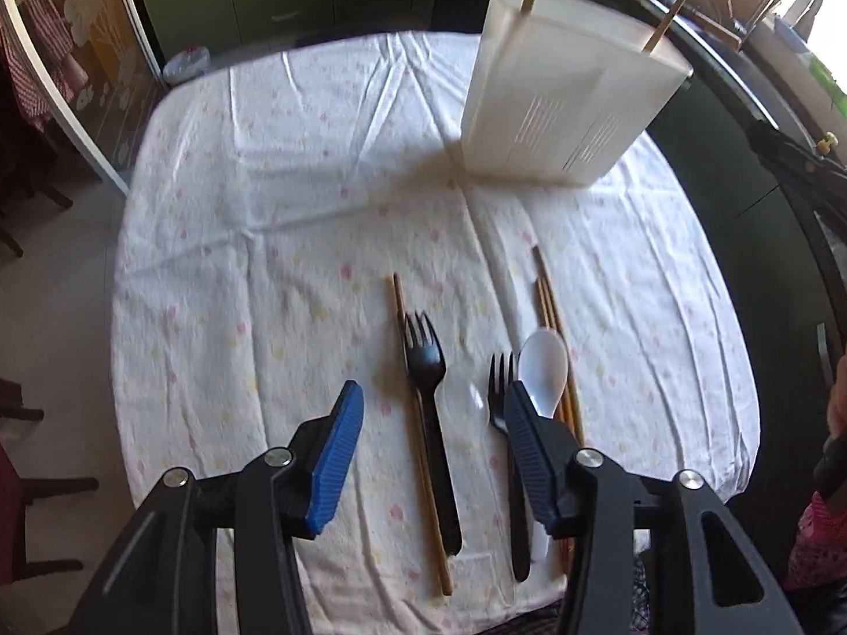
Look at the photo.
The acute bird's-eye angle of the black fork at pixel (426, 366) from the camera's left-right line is 79°.
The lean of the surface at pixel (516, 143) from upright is 1°.
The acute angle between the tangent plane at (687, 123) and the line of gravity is 0°.
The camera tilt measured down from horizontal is 73°.
